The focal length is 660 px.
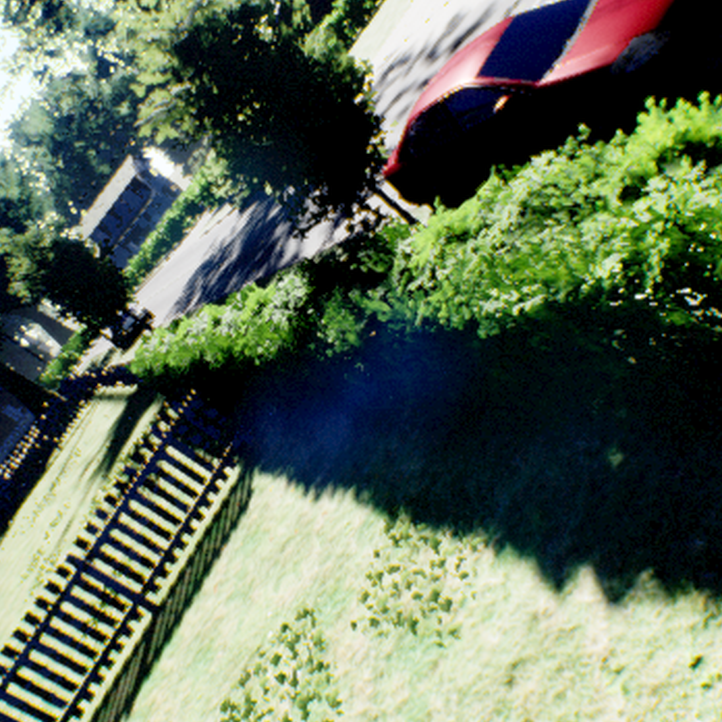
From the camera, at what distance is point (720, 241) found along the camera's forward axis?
3142mm

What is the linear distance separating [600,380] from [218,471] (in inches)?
295

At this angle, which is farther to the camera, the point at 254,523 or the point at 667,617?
the point at 254,523

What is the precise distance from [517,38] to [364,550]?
6309mm

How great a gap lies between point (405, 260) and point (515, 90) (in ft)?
10.5

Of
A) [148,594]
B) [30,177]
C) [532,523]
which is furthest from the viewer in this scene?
[30,177]

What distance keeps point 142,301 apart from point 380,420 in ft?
154

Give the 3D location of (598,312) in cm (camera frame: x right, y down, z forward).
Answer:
(133, -31, 400)

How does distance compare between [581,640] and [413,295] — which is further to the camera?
[413,295]

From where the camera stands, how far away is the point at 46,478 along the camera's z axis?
3062cm

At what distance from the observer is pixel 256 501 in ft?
32.0

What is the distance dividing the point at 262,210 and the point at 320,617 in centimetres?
2311

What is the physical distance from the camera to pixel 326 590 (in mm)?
7024

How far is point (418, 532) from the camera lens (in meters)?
6.43

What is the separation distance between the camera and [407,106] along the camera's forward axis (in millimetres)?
17545

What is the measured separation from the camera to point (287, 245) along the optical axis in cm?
1911

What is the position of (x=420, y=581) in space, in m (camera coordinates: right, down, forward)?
(0.45, 1.85, 6.01)

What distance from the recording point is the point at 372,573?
6507 mm

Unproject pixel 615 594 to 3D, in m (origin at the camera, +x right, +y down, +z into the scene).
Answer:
(1.54, 1.42, 4.55)

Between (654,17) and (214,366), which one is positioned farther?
(214,366)

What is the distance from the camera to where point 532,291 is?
13.5ft

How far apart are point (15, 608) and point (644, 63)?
775 inches

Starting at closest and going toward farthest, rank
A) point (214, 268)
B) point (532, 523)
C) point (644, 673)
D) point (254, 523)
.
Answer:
1. point (644, 673)
2. point (532, 523)
3. point (254, 523)
4. point (214, 268)
